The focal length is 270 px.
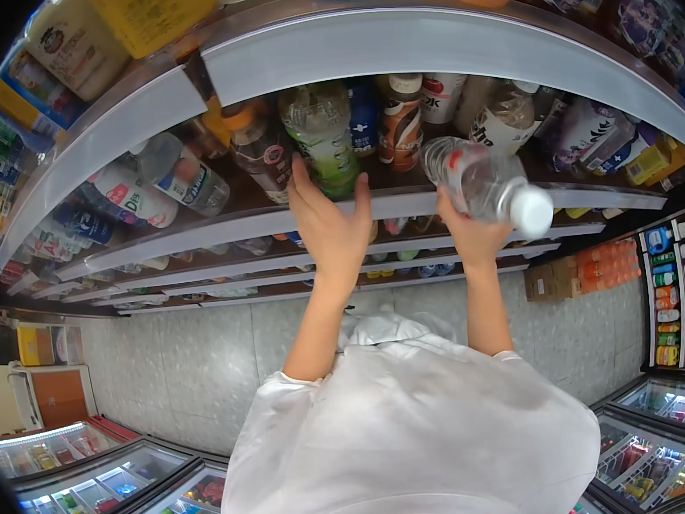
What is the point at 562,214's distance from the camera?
649 millimetres

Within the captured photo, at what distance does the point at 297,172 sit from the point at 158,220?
28.1 centimetres

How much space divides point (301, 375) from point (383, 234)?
412mm

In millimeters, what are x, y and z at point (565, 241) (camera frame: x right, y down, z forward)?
(975, -80, 876)

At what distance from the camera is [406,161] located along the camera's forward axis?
13.06 inches

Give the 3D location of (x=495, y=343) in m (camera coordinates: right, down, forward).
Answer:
(0.214, 0.122, 0.320)

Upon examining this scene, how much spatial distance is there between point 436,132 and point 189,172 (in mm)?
361

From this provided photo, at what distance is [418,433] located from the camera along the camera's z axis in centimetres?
19.1

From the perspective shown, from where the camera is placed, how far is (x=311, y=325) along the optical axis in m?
0.34

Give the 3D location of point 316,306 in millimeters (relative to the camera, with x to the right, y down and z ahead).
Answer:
(-32, 61, 325)

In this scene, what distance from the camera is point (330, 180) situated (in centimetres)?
32.8

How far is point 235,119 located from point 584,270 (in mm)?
1301

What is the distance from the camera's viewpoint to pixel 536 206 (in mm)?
144

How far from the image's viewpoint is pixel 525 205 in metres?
0.15

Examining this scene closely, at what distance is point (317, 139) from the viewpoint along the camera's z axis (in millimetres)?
231

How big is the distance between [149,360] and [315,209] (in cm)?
224.6

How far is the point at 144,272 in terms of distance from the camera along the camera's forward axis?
777mm
